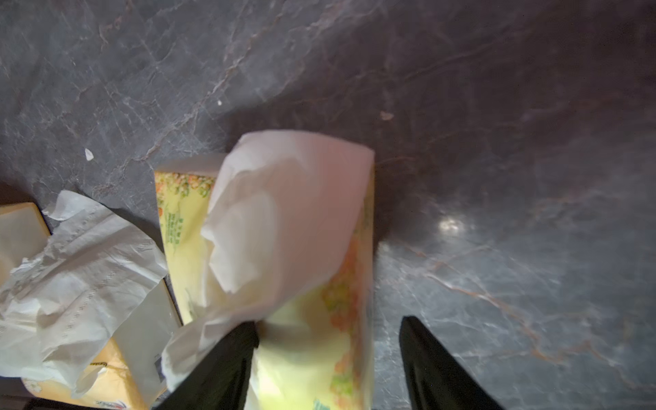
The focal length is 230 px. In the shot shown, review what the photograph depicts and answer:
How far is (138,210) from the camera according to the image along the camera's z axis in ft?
0.591

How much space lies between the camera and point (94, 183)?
0.604 ft

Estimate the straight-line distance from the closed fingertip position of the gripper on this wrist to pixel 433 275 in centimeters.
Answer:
7.2

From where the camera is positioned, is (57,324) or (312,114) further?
(57,324)

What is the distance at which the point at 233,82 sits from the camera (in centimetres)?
13.0

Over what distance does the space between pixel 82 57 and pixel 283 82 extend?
0.473 ft

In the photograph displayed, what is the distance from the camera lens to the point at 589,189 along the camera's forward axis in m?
0.101

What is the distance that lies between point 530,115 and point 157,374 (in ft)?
0.925

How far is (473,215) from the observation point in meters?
0.117

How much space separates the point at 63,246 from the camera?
0.579 feet

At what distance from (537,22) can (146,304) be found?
0.273 m

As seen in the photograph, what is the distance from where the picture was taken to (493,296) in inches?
4.94

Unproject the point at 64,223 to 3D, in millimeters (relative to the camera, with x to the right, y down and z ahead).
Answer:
(-212, 17, 187)

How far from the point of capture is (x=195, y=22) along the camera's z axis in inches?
4.95

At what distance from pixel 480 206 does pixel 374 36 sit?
92 mm

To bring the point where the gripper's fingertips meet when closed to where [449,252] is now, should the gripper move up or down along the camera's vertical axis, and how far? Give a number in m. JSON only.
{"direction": "up", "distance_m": 0.025}

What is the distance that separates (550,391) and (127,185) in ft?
0.999

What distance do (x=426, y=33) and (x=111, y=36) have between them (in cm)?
18.4

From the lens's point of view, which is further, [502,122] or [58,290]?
[58,290]

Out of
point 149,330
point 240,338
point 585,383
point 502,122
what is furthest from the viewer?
point 149,330

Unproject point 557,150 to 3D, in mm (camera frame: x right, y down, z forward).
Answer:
(102, -21, 101)

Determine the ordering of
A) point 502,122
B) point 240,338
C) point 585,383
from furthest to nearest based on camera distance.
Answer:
point 585,383
point 502,122
point 240,338

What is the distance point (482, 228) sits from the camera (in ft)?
0.386

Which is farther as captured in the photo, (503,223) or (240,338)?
(503,223)

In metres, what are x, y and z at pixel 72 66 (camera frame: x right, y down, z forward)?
(-0.171, -0.086, 0.156)

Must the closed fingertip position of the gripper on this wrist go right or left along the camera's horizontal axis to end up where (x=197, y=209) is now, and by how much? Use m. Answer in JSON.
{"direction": "left", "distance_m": 0.058}

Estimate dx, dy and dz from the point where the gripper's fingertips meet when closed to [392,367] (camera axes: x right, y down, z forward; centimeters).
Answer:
(4.6, 5.5, 6.1)
